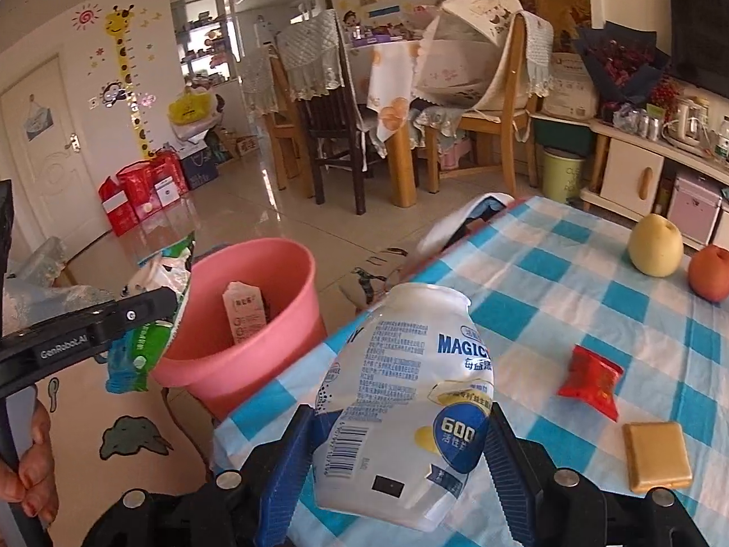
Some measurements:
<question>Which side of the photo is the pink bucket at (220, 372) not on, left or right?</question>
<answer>Right</answer>
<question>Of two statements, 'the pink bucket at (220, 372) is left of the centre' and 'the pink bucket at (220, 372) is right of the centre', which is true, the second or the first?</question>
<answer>The first</answer>
